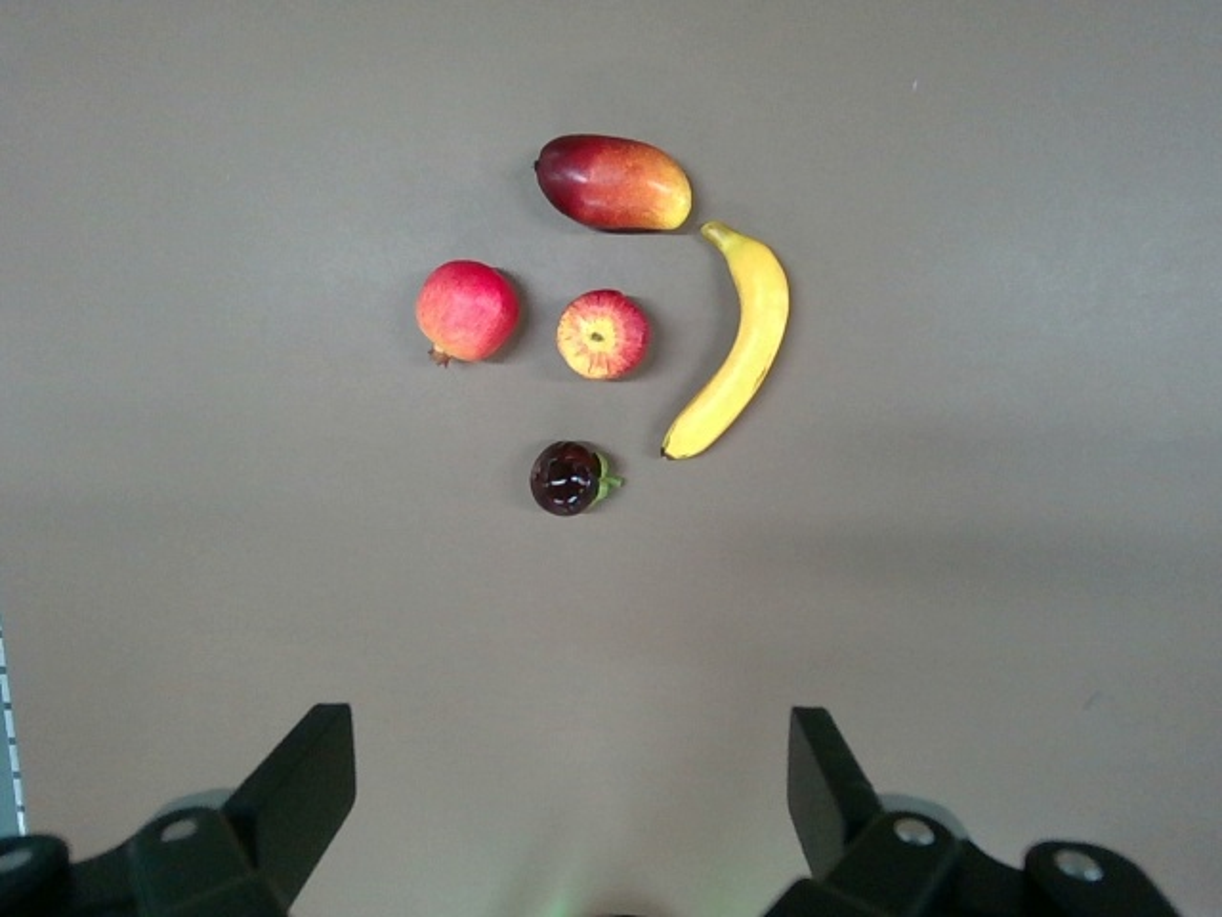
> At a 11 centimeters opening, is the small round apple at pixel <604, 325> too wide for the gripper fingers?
no
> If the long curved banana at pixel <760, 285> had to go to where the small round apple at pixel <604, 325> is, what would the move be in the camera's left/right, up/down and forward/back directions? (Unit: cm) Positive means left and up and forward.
[12, -3, -1]
